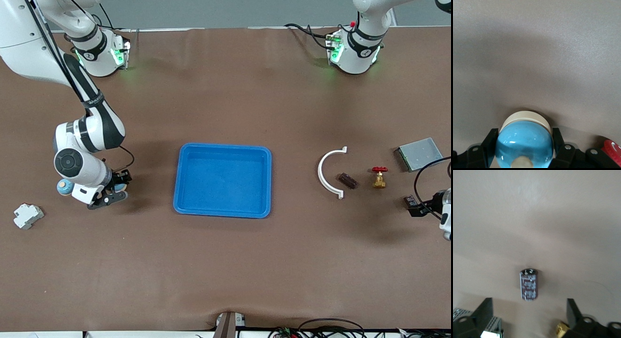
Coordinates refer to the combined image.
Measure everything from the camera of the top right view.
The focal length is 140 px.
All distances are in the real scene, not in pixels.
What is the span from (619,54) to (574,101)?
6.6 centimetres

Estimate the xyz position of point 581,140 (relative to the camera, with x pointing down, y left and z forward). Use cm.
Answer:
(6.8, -5.3, 16.4)

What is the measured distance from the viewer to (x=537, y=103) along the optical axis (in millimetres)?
151

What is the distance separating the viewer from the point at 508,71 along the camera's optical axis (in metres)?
0.142

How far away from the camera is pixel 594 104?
0.152 meters

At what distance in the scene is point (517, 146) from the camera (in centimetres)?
12.0

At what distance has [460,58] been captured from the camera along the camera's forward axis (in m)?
0.138

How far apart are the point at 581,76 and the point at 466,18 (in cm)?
12.8

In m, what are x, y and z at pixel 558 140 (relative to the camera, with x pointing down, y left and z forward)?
(0.053, -0.020, 0.127)

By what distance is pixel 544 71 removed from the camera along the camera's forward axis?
142 millimetres

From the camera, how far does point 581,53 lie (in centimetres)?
13.8

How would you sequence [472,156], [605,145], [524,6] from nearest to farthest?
[472,156]
[524,6]
[605,145]

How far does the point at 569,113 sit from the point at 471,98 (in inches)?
4.37

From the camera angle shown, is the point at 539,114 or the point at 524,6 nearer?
the point at 524,6

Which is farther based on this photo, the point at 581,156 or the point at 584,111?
the point at 584,111

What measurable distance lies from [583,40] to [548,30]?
0.119 feet

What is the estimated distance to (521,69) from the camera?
14.1 centimetres
